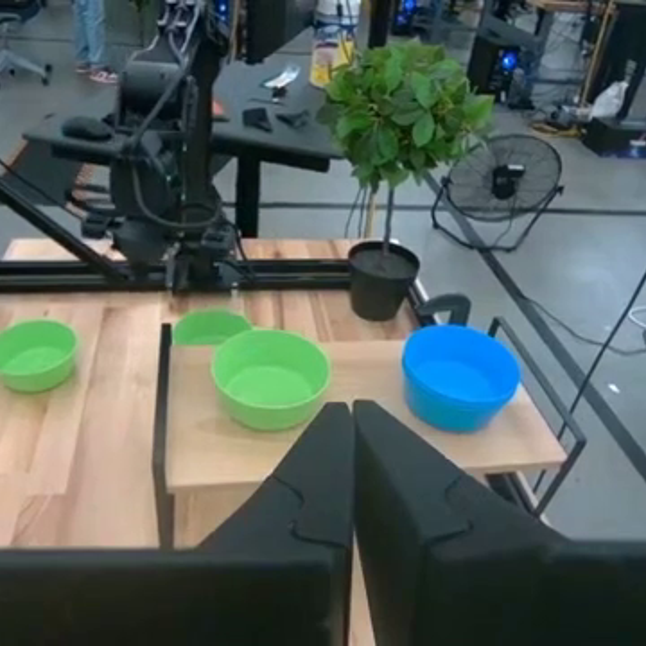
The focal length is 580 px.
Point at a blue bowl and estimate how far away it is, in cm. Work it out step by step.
Location: (460, 374)
Edges: (402, 377), (521, 377)
Span in the image = 521 - 402 = 119 px
Real span ~ 11.7 cm
Distance = focal length * real span / span in the image = 580 * 11.7 / 119 = 57.0 cm
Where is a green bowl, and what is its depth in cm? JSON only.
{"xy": [271, 377], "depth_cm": 62.0}
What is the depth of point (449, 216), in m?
3.167
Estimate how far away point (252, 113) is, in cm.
130.7
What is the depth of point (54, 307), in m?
0.929
